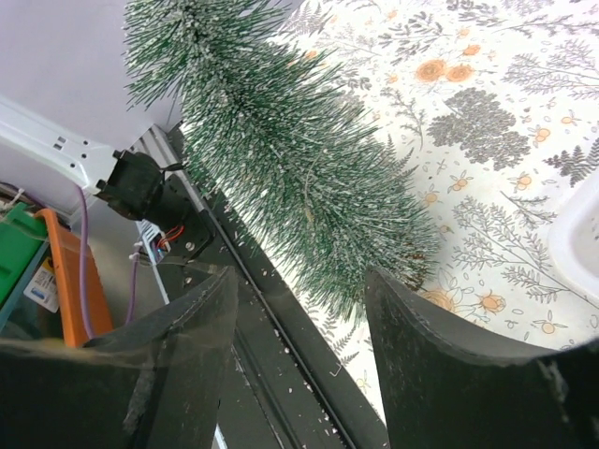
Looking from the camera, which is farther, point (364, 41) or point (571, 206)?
point (364, 41)

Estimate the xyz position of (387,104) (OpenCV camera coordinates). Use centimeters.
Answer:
(11.7, -17.3, 50.9)

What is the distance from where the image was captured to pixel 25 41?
617 millimetres

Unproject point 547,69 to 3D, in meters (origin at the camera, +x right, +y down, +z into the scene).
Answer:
(0.279, -0.182, 0.415)

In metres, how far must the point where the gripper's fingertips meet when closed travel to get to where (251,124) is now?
0.12

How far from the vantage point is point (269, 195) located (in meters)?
0.26

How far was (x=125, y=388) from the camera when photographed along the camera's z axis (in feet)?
0.19

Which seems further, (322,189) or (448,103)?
(448,103)

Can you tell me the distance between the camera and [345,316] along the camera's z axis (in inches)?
15.67

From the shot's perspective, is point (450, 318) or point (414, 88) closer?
point (450, 318)

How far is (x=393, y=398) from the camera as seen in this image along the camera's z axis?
0.10m

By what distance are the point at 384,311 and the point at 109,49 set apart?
30.95 inches

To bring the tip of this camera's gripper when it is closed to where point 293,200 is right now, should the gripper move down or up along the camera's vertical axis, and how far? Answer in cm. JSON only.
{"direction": "up", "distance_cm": 3.9}

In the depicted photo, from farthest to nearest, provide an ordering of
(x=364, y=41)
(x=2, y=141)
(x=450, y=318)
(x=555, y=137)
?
(x=364, y=41) > (x=2, y=141) > (x=555, y=137) > (x=450, y=318)

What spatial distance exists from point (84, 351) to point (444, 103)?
49.0 cm

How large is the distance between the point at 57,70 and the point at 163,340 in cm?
78.8

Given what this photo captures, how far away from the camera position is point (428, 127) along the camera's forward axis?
0.46 metres

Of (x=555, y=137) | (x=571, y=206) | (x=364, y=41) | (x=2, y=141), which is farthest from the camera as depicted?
(x=364, y=41)

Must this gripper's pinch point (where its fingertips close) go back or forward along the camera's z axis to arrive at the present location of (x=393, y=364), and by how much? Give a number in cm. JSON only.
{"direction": "back", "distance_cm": 4.8}

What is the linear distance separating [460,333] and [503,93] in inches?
17.55

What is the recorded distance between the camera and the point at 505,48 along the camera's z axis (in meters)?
0.45

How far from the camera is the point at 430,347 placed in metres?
0.07

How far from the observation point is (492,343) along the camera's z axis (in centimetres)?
6.9

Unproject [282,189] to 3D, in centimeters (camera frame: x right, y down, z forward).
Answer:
(-1.5, -2.7, 25.6)

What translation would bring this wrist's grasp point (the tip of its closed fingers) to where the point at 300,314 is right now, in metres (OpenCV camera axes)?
(-0.001, 0.084, 0.290)

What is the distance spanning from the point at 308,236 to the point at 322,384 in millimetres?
194

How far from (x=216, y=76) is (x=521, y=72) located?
39.7 cm
